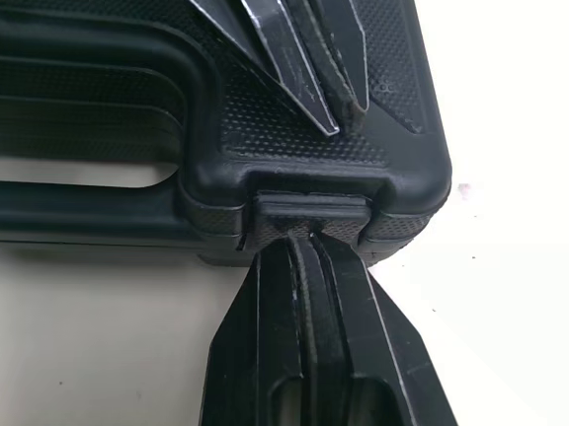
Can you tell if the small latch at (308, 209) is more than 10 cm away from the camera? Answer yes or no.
No.

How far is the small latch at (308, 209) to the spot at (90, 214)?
Just about 5.1 cm.

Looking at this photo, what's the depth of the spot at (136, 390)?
10.6 cm or so.

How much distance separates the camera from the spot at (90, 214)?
Approximately 9.1 cm.

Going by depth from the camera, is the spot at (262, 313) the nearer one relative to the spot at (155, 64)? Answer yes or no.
Yes.

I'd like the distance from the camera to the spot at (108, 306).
I'd say 11.2 cm.

